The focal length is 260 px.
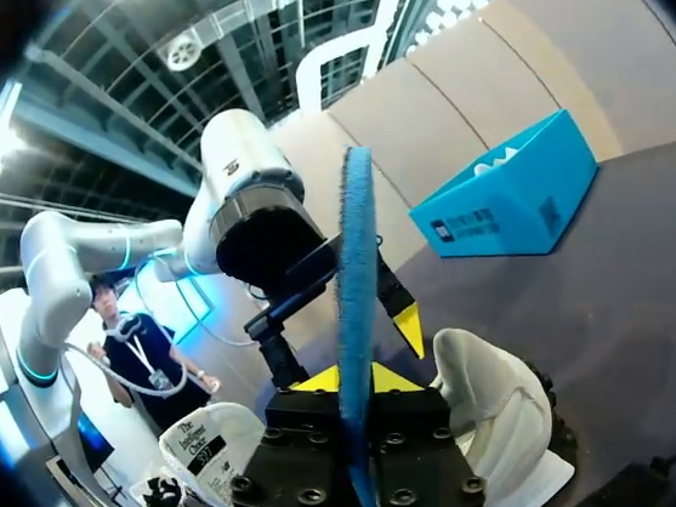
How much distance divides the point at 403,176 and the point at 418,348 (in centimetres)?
183.1

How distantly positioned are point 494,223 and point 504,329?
18.5 cm

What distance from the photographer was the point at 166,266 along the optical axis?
54.5 cm

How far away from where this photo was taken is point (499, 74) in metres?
1.27

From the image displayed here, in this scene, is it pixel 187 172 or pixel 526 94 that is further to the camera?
pixel 187 172

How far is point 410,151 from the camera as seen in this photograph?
1.75 metres

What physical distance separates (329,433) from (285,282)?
14.3 cm

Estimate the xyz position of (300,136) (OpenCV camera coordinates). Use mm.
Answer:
(-278, -835, 1677)

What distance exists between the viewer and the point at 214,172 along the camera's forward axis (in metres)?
0.24

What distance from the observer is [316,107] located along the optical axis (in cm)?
525.5

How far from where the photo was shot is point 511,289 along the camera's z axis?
279 millimetres

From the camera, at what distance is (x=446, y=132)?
1641mm

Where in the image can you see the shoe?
(493, 414)

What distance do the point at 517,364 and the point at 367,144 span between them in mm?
1959

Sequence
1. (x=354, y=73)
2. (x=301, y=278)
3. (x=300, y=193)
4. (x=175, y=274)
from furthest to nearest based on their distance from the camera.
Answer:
1. (x=354, y=73)
2. (x=175, y=274)
3. (x=300, y=193)
4. (x=301, y=278)

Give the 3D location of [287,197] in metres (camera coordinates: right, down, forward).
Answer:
(-0.036, -0.040, 0.174)

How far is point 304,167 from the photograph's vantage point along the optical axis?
5.352 ft

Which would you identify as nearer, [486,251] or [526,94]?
[486,251]
